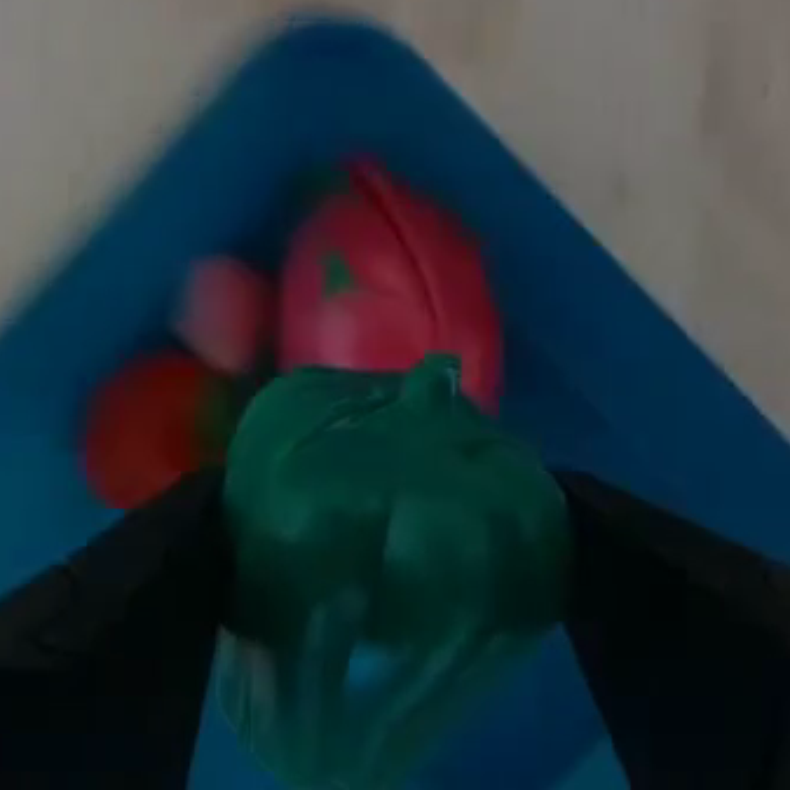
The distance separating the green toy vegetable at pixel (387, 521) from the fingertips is 0.9 inches.
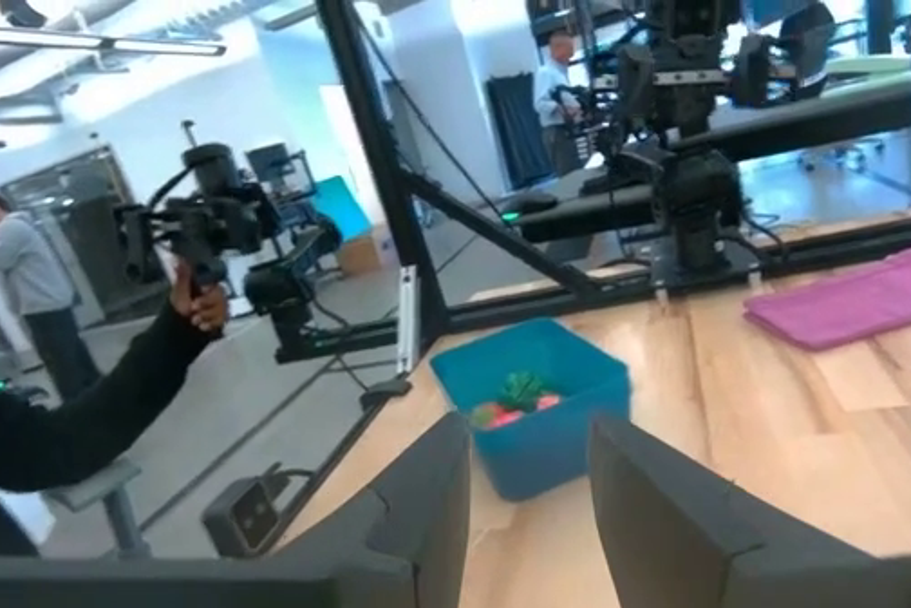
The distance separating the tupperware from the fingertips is 12.1 inches.
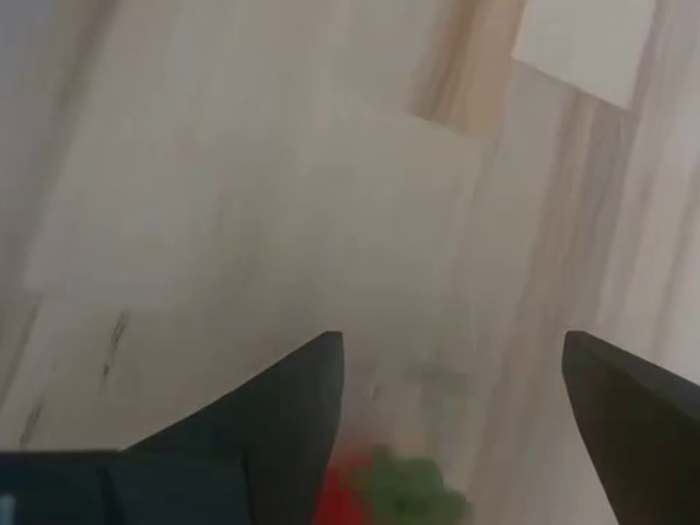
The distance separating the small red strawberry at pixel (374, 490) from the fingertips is 1.8 inches.
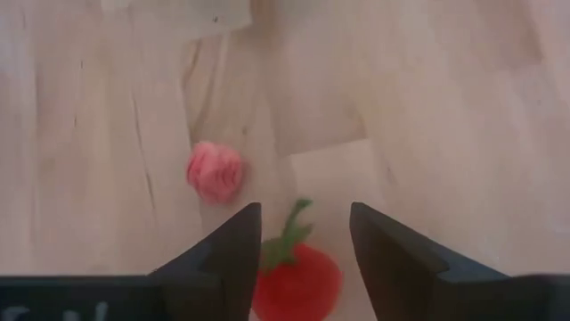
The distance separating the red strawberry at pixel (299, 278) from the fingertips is 1.4 inches.
